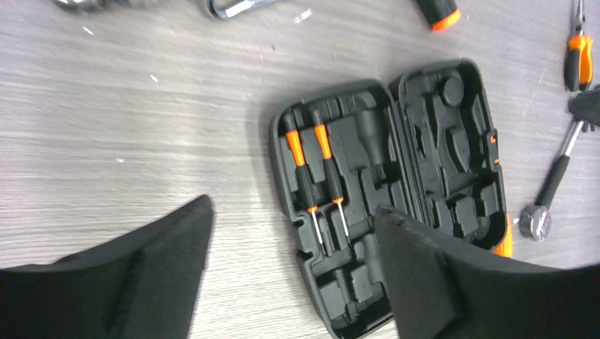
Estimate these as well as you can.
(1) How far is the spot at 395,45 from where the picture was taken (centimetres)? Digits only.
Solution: 37
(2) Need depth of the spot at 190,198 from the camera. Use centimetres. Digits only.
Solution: 27
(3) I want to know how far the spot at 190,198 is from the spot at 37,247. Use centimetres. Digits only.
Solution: 11
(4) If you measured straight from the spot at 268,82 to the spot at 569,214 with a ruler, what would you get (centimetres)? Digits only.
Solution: 60
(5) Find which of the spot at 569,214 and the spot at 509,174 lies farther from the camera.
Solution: spot at 569,214
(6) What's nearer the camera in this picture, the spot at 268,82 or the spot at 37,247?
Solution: spot at 37,247
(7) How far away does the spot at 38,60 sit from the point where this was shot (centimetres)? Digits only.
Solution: 22
